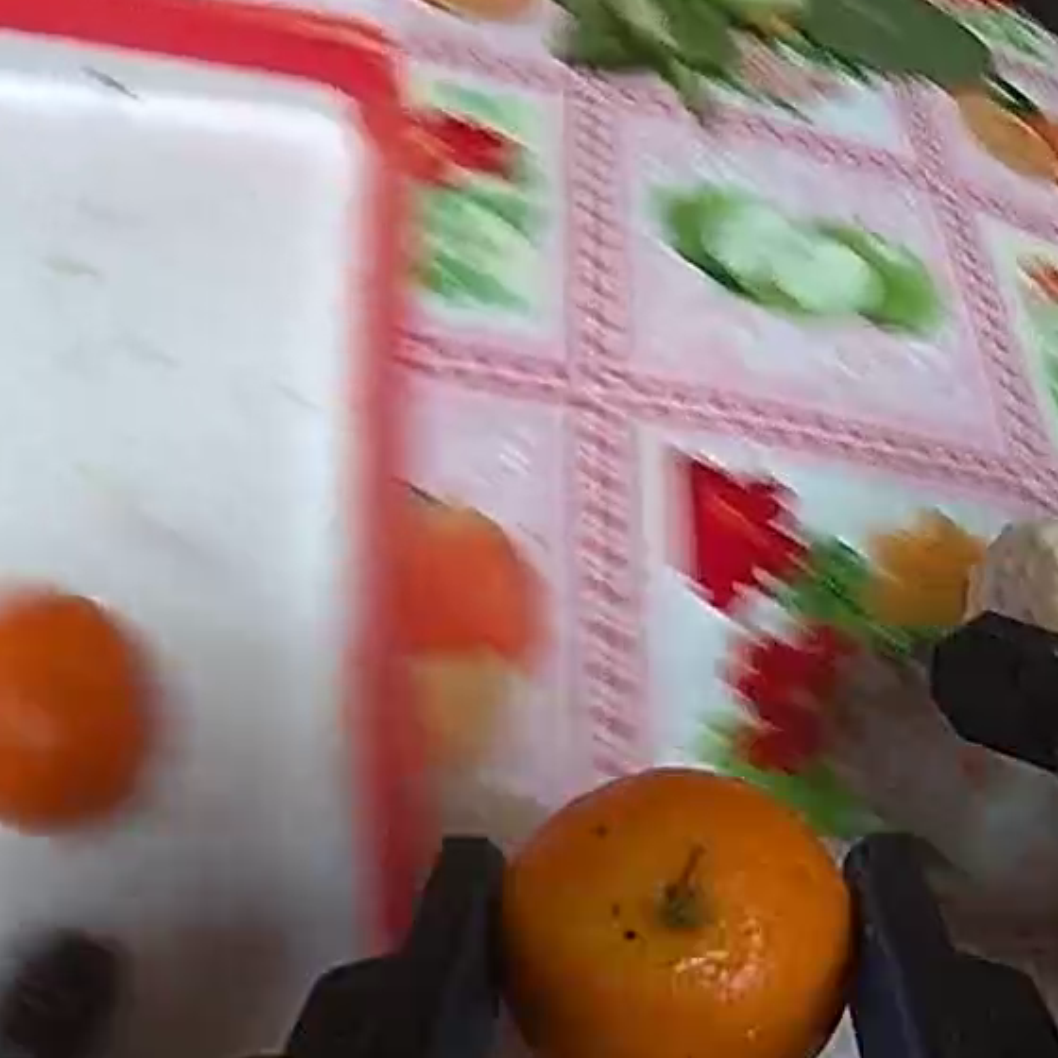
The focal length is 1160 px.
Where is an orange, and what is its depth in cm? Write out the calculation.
Location: (677, 939)
Endpoints: (507, 944), (851, 944)
Apparent size = 851 - 507 = 344 px
Real size ≈ 3.2 cm
Depth = focal length * real size / apparent size = 1160 * 3.2 / 344 = 10.8 cm
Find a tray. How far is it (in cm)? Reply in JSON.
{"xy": [384, 250], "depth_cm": 22.3}
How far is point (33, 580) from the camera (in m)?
0.181
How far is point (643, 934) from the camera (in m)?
0.099
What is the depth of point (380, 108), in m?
0.251
